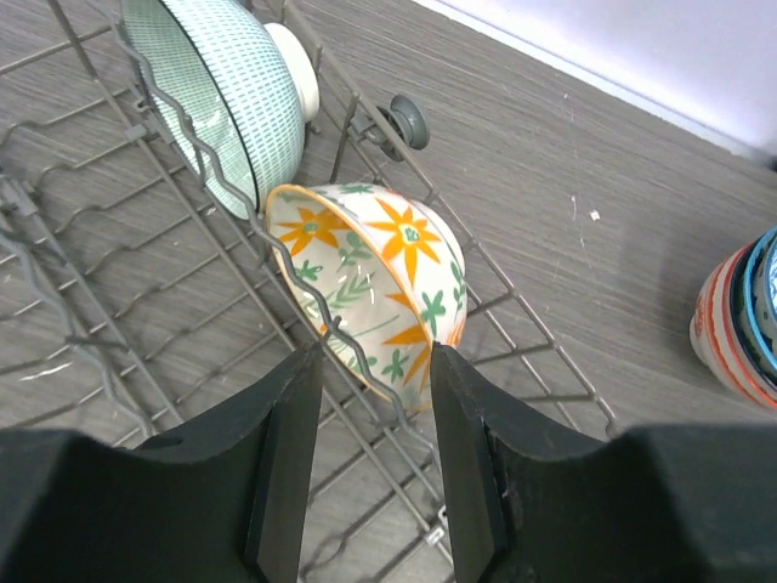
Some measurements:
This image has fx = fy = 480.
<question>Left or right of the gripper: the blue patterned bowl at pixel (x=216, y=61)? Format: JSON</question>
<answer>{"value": "left"}</answer>
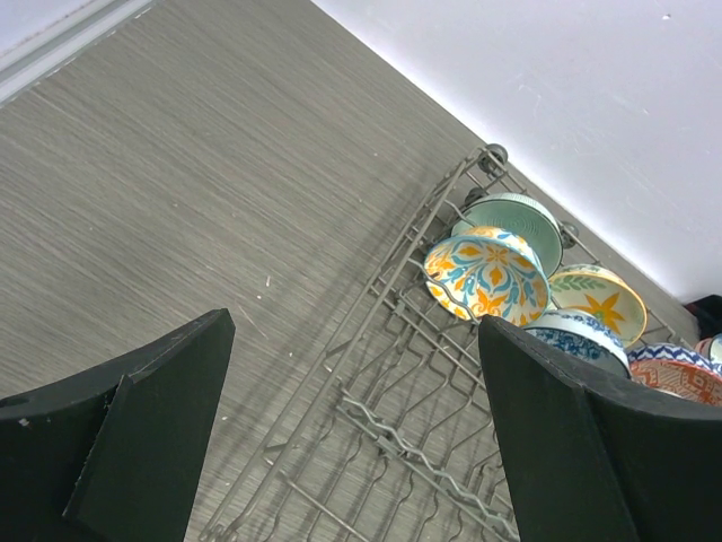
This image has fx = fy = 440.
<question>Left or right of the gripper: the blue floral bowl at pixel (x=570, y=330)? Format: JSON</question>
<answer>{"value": "right"}</answer>
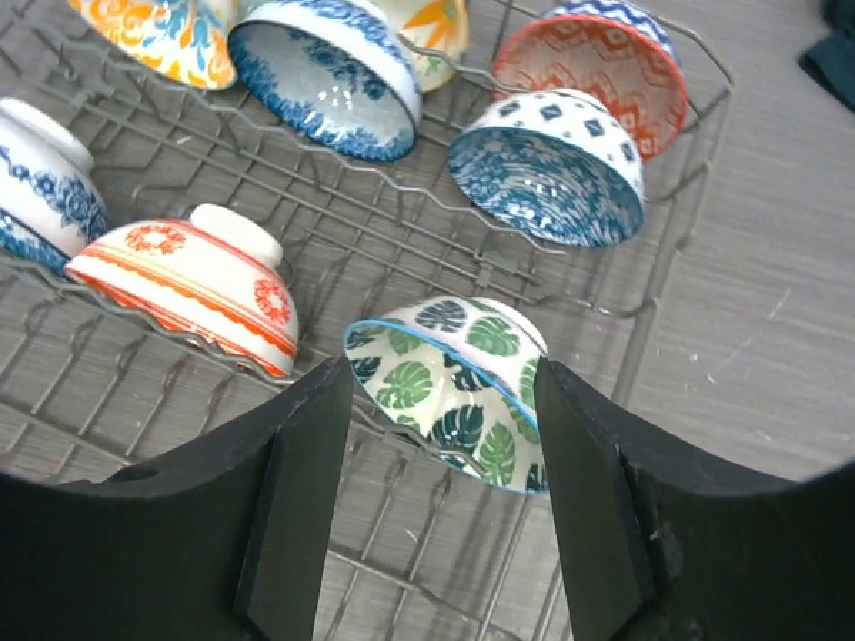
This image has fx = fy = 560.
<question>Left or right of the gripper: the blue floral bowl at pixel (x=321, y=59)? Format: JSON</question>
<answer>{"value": "left"}</answer>
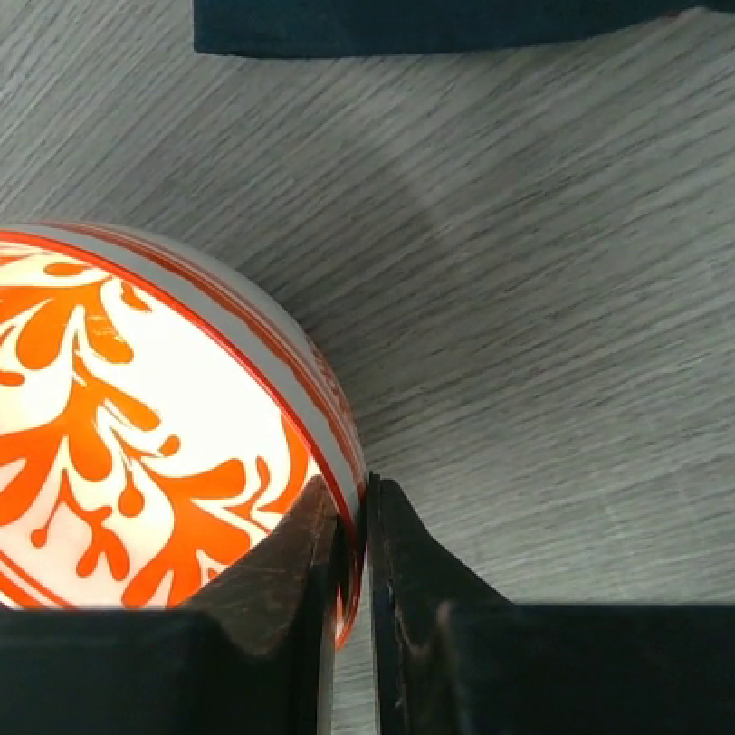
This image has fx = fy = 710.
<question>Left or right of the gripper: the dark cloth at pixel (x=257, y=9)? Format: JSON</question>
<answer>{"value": "left"}</answer>
